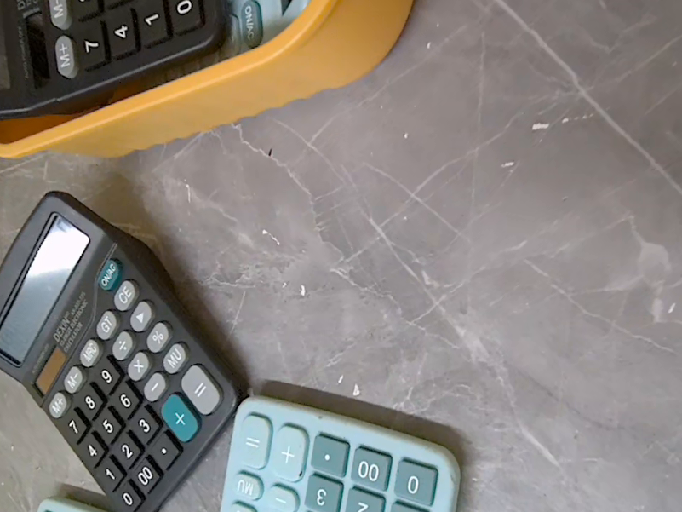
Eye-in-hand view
Would pulling the black calculator at pixel column 85, row 326 to the right bring it closer to the centre of the photo?
(A) yes (B) no
A
Suppose the image were accidentally flipped horizontally. Would the light-blue calculator at pixel column 341, row 493 then show up to the left or right of the black calculator at pixel column 85, row 326?
(A) left (B) right
A
A graduated filter darkens the photo progressively toward its bottom edge. Which of the black calculator at pixel column 85, row 326 or the light-blue calculator at pixel column 341, row 493 gets darkened more?
(A) the light-blue calculator (B) the black calculator
A
